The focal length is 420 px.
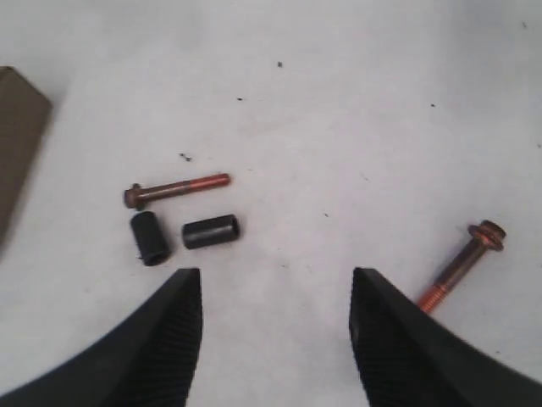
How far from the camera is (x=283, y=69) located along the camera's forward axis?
1.088ft

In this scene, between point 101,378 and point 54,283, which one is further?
point 54,283

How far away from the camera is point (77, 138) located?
0.343m

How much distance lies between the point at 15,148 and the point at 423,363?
0.339m

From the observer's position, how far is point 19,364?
26.9cm

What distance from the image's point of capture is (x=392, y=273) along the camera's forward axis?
24.6 cm

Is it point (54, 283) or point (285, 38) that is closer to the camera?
point (54, 283)

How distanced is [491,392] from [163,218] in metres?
0.256

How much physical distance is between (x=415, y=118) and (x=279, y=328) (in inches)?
6.51

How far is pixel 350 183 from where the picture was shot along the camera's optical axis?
10.86 inches

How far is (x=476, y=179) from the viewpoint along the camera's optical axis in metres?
0.260

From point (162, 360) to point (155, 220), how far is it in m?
0.203

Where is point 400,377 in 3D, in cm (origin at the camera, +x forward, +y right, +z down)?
(8.1, 2.5, 3.7)

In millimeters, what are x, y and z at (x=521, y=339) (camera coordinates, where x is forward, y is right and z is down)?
(218, 129, 80)

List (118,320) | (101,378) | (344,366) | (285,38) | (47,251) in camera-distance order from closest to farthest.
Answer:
(101,378), (344,366), (118,320), (47,251), (285,38)

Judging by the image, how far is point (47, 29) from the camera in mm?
416

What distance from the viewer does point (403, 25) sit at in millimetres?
326

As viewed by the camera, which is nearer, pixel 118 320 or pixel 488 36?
pixel 118 320

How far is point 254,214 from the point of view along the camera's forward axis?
0.281 m

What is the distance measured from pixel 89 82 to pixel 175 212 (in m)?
0.162

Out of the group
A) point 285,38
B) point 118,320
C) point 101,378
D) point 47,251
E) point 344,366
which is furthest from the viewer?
point 285,38

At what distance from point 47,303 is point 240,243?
0.450 ft

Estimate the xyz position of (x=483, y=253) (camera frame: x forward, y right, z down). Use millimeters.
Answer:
(235, 118, 38)
